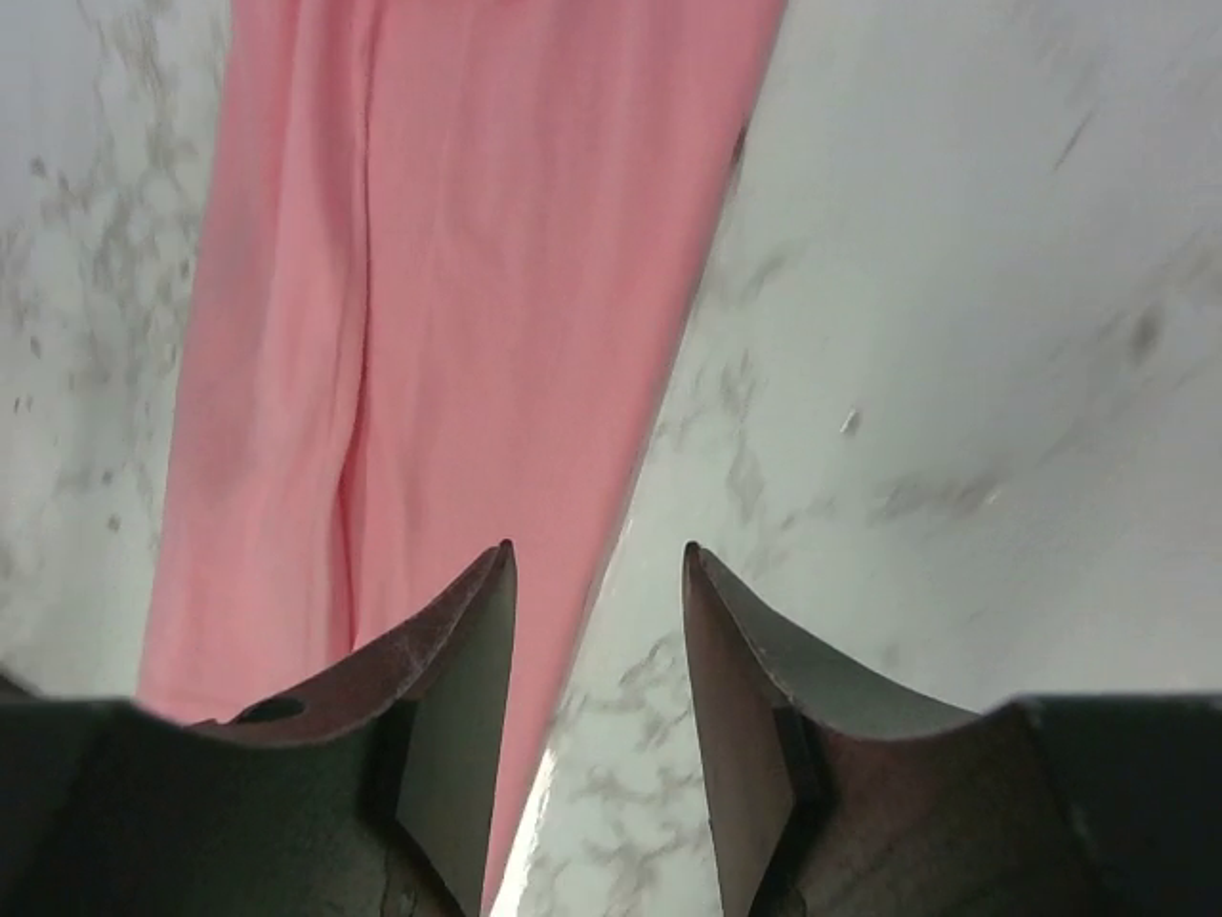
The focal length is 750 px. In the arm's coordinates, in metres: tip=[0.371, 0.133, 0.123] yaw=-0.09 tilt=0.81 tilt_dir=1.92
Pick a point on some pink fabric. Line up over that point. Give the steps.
Pink fabric: at (464, 201)
Where the gripper would land: (739, 472)
Error right in the image: about -0.104 m
Error up in the image: about 0.097 m
Image right, in the arm's axes = (cos(yaw), sin(yaw)) = (cos(-0.09), sin(-0.09)) = (0.996, -0.090)
Image up, in the arm's axes = (-sin(yaw), cos(yaw)) = (0.090, 0.996)
Move = error right * image right + error up * image up = -0.104 * (0.996, -0.090) + 0.097 * (0.090, 0.996) = (-0.095, 0.106) m
New position = tip + move = (0.371, 0.133) + (-0.095, 0.106) = (0.276, 0.239) m
Distance to move = sqrt((-0.095)^2 + 0.106^2) = 0.142 m
Lined up already (within 0.02 m)? 0.142 >= 0.02, so no
